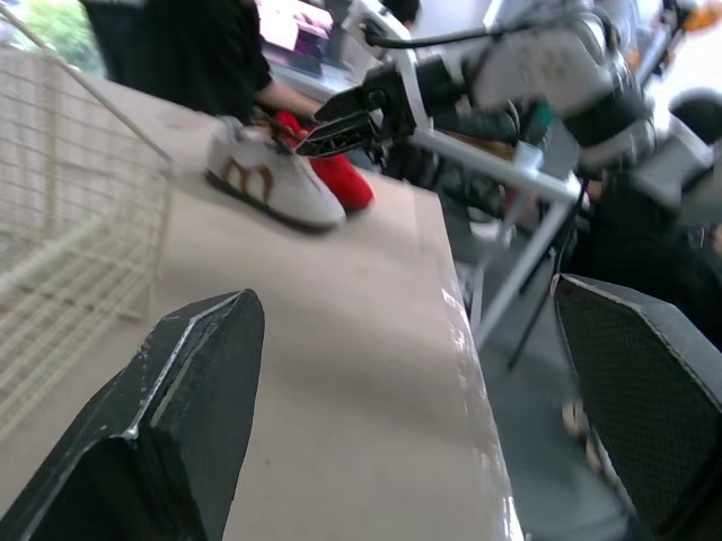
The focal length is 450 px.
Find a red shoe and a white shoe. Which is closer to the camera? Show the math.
Red shoe: pixel (346, 185), depth ≈ 50.6 cm
White shoe: pixel (249, 169), depth ≈ 43.9 cm
Compare the depths: 43.9 < 50.6
Answer: white shoe
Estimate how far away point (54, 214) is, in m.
0.329
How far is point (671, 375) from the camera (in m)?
0.065
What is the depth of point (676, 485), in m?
0.064
